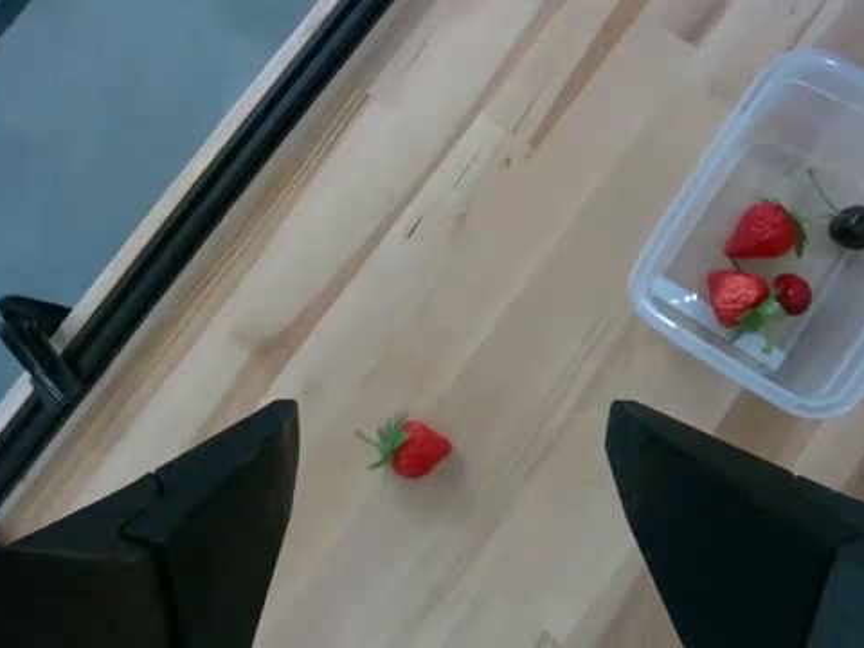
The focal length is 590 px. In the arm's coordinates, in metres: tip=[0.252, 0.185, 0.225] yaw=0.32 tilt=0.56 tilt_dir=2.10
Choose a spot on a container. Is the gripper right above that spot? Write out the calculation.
Container: pixel (827, 117)
Where the gripper would land: (483, 441)
Offset right in the picture ≈ 0.211 m
Offset up in the picture ≈ 0.190 m
Picture right, in the arm's axes = (cos(yaw), sin(yaw)) = (cos(0.32), sin(0.32)) = (0.949, 0.315)
Picture up, in the arm's axes = (-sin(yaw), cos(yaw)) = (-0.315, 0.949)
Move = offset right · picture right + offset up · picture up = 0.211 · (0.949, 0.315) + 0.190 · (-0.315, 0.949) = (0.140, 0.247) m
New position = tip + move = (0.252, 0.185) + (0.140, 0.247) = (0.392, 0.432) m
Distance to move = √(0.140² + 0.247²) = 0.284 m
Lined up (within 0.02 m)? 0.284 ≥ 0.02, so no
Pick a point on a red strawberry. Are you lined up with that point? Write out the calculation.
Red strawberry: pixel (771, 231)
Where the gripper would land: (483, 441)
Offset right in the picture ≈ 0.159 m
Offset up in the picture ≈ 0.112 m
Picture right, in the arm's axes = (cos(yaw), sin(yaw)) = (cos(0.32), sin(0.32)) = (0.949, 0.315)
Picture up, in the arm's axes = (-sin(yaw), cos(yaw)) = (-0.315, 0.949)
Move = offset right · picture right + offset up · picture up = 0.159 · (0.949, 0.315) + 0.112 · (-0.315, 0.949) = (0.116, 0.156) m
New position = tip + move = (0.252, 0.185) + (0.116, 0.156) = (0.368, 0.341) m
Distance to move = √(0.116² + 0.156²) = 0.194 m
Lined up (within 0.02 m)? 0.194 ≥ 0.02, so no
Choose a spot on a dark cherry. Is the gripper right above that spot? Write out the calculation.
Dark cherry: pixel (859, 224)
Where the gripper would land: (483, 441)
Offset right in the picture ≈ 0.211 m
Offset up in the picture ≈ 0.118 m
Picture right, in the arm's axes = (cos(yaw), sin(yaw)) = (cos(0.32), sin(0.32)) = (0.949, 0.315)
Picture up, in the arm's axes = (-sin(yaw), cos(yaw)) = (-0.315, 0.949)
Move = offset right · picture right + offset up · picture up = 0.211 · (0.949, 0.315) + 0.118 · (-0.315, 0.949) = (0.163, 0.178) m
New position = tip + move = (0.252, 0.185) + (0.163, 0.178) = (0.415, 0.363) m
Distance to move = √(0.163² + 0.178²) = 0.241 m
Lined up (within 0.02 m)? 0.241 ≥ 0.02, so no
